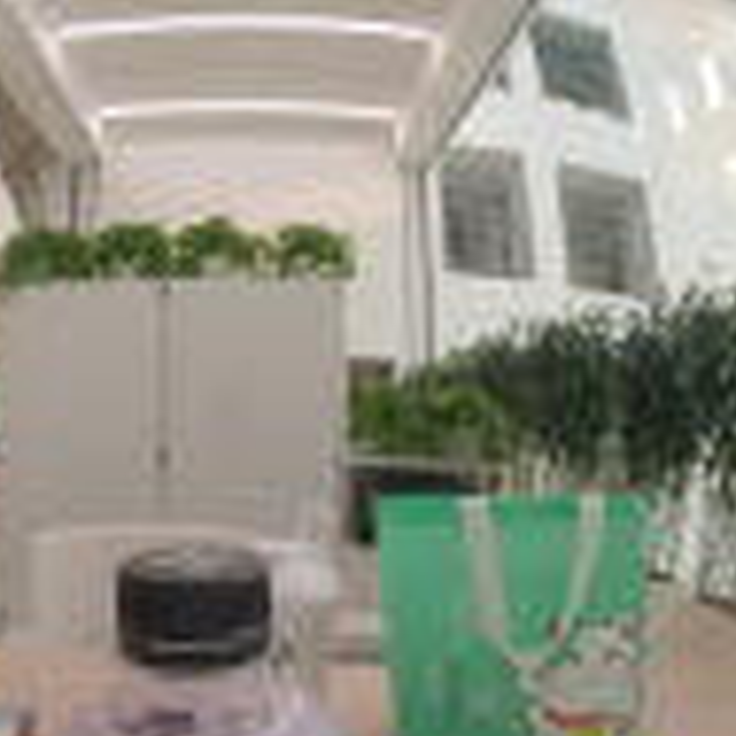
* **viewer distance to the spot at (42, 422) (centimetres):** 274
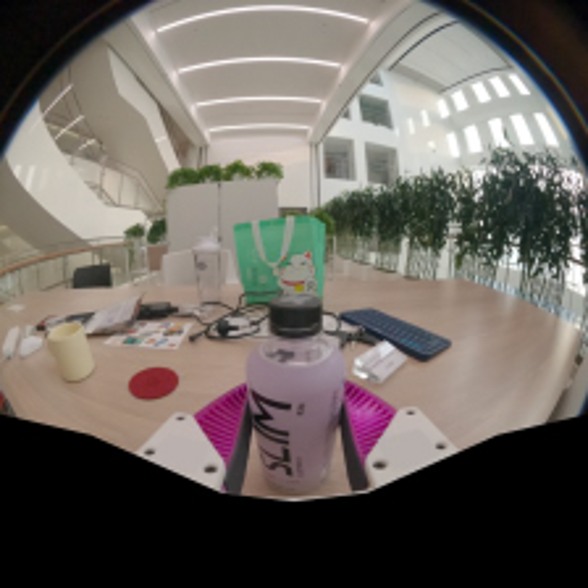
* **viewer distance to the spot at (429, 245) (centimetres):** 254
